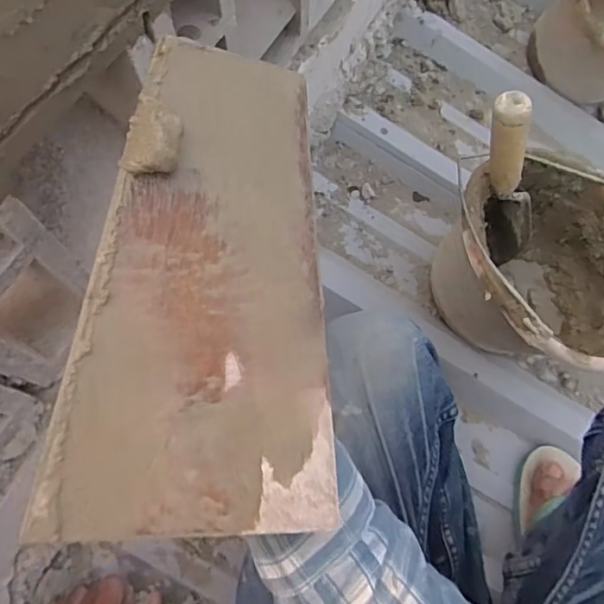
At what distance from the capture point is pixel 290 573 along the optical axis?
305 millimetres

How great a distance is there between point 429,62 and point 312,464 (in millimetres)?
700

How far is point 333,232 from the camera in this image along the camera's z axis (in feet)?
2.233

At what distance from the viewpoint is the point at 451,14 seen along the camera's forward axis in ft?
2.561

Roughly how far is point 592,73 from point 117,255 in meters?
0.763

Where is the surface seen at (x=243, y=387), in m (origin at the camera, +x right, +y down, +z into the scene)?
(-0.024, 0.034, 0.240)

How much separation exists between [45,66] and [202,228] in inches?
4.45

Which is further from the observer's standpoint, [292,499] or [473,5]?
[473,5]

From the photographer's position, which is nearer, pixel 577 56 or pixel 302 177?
pixel 302 177

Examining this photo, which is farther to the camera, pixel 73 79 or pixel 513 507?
pixel 513 507

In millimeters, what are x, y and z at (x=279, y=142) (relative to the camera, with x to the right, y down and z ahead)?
(-11, -84, 268)

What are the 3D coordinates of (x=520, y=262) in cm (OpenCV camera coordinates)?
(28.2, -5.5, 67.3)

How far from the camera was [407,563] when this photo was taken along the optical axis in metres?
0.328

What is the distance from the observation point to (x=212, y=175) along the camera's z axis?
0.822ft

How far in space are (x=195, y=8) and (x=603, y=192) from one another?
49.2cm

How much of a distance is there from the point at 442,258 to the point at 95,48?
0.451 metres

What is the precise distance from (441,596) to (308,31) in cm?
49.4

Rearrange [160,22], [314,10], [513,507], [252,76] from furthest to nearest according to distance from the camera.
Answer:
1. [513,507]
2. [314,10]
3. [160,22]
4. [252,76]

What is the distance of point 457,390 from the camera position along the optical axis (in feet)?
2.173

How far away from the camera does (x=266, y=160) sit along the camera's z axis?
0.865 ft

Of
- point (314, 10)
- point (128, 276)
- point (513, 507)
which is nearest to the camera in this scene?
point (128, 276)

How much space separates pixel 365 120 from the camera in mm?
683

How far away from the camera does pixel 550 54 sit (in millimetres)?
763
